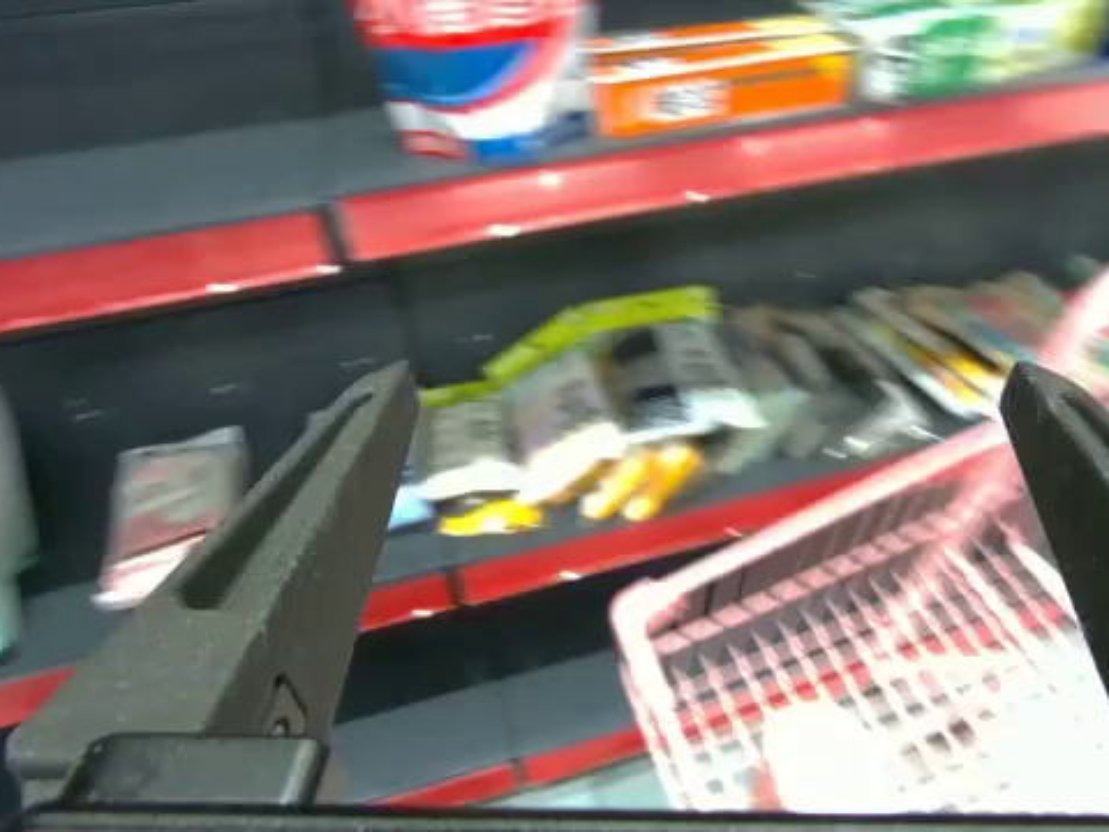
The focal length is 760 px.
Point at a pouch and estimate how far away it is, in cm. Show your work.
Position in the image: (479, 70)
Edges: (382, 82), (585, 82)
Span in the image = 585 − 382 = 203 px
Physical span ≈ 13.4 cm
Distance from the camera = focal length × physical span ÷ span in the image = 760 × 13.4 ÷ 203 = 50.2 cm
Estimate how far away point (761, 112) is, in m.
0.552
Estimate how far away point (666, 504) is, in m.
0.826
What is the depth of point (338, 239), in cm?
50.6
